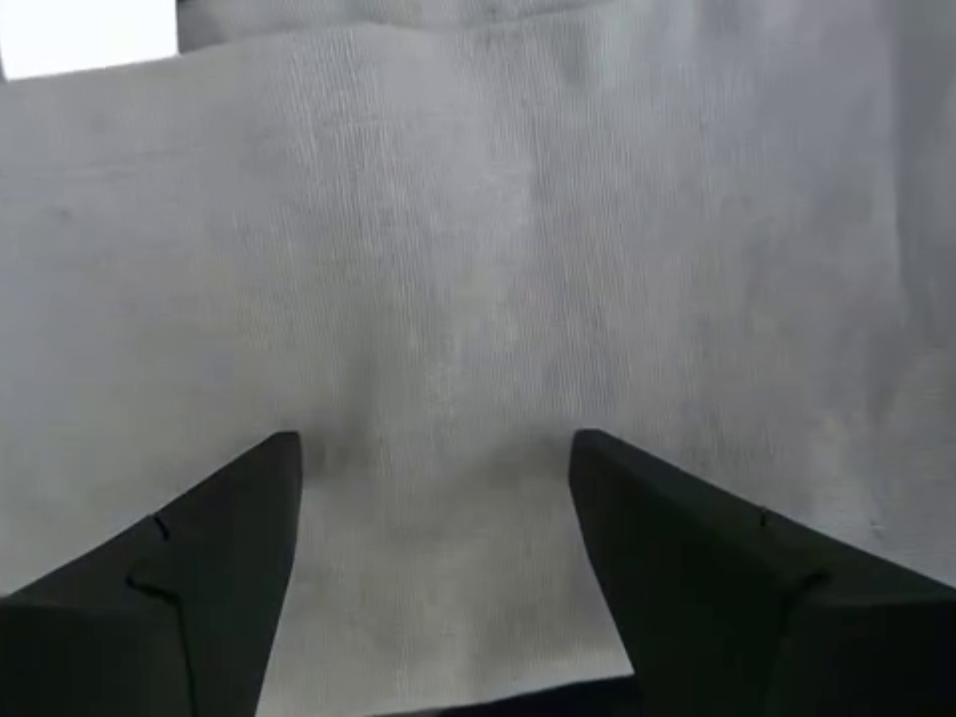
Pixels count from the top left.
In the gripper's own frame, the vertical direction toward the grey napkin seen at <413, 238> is up.
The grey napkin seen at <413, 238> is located 4 centimeters from the end effector's fingertips.
